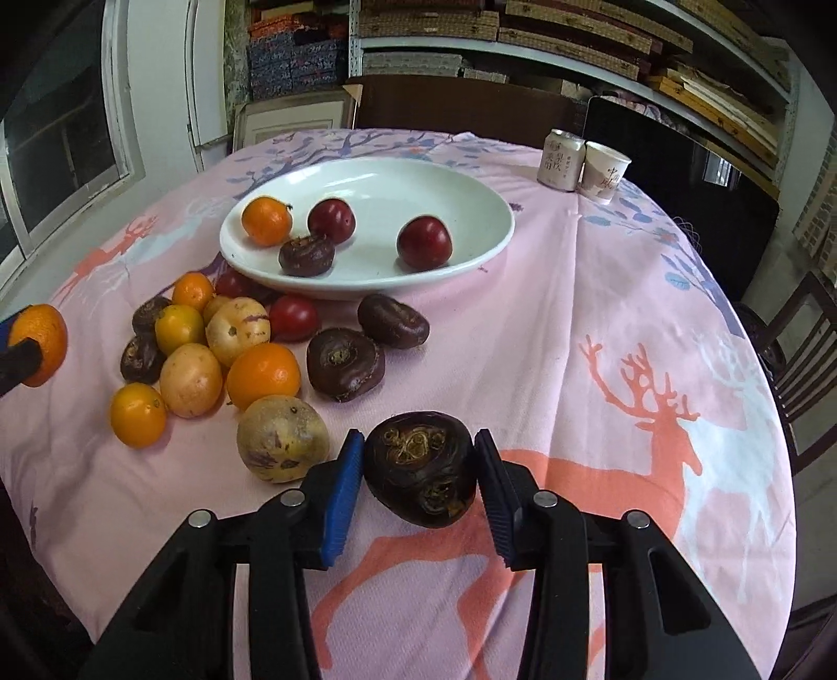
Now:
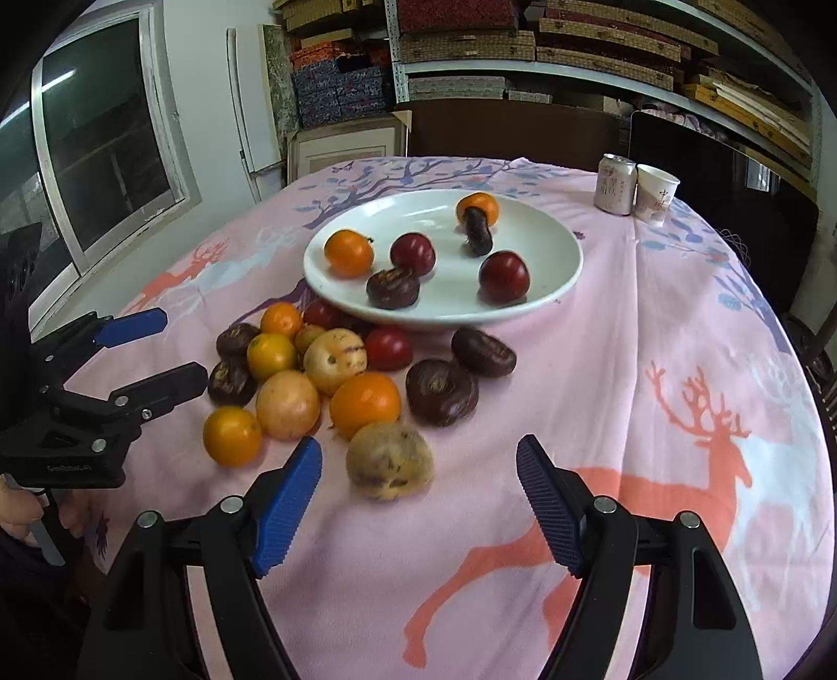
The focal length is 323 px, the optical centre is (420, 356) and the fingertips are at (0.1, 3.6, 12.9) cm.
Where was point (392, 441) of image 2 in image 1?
[279, 417]
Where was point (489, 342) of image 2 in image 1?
[399, 309]
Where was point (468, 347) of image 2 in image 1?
[374, 314]
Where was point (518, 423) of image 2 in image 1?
[429, 399]
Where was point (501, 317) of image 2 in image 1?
[415, 283]
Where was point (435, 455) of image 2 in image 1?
[332, 433]
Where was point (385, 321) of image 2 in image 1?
[292, 289]
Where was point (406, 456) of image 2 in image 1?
[294, 434]
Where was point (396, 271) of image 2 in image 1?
[311, 238]
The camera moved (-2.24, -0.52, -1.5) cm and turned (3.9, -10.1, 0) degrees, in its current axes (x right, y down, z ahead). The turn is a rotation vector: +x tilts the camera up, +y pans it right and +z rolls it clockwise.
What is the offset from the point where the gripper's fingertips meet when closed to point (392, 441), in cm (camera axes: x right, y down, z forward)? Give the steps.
In image 1: (279, 417)
Lens distortion: too large to triangulate
Depth: about 14.1 cm
Right of the camera = (x - centre x) * depth / focal length = (392 - 420) * 14.1 / 323 = -1.2 cm
Down from the camera = (y - centre y) * depth / focal length = (441 - 356) * 14.1 / 323 = 3.7 cm
Offset = (right, down, depth) - fingertips = (-1.2, 3.7, 14.1) - (0.1, 3.6, 12.9) = (-1.3, 0.1, 1.2) cm
Would the fingertips close on that exact spot? maybe
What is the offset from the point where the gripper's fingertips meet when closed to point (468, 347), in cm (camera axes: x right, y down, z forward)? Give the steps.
In image 1: (374, 314)
Lens distortion: small
Without the rotation = (374, 314) rotated by (-3.9, 10.1, 0) degrees = (431, 337)
Disparity in x = 431 - 468 = -37 px
Pixels from centre = 431 - 420 = 11 px
Depth = (focal length * move right - pixels from centre * move ahead) / disparity = (323 * (-2.24) - 11 * (-1.5)) / (-37) = (-723.52 - (-16.5)) / (-37) = -707.02 / (-37) = 19.1 cm
Right of the camera = (x - centre x) * depth / focal length = (468 - 420) * 19.1 / 323 = 2.8 cm
Down from the camera = (y - centre y) * depth / focal length = (347 - 356) * 19.1 / 323 = -0.5 cm
Offset = (right, down, depth) - fingertips = (2.8, -0.5, 19.1) - (0.1, 3.6, 12.9) = (2.7, -4.1, 6.2) cm
Would the fingertips close on that exact spot? no
